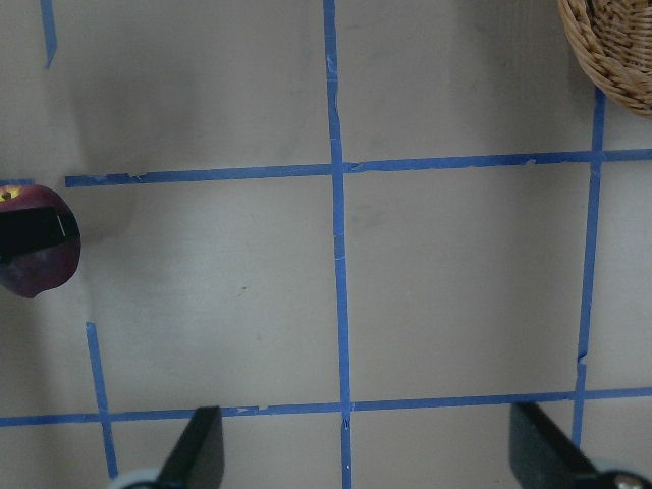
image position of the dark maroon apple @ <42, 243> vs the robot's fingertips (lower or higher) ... higher
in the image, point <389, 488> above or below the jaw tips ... below
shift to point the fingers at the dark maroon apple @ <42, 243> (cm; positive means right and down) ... [-20.0, -4.1]
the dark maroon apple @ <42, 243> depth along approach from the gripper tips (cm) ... 15.5
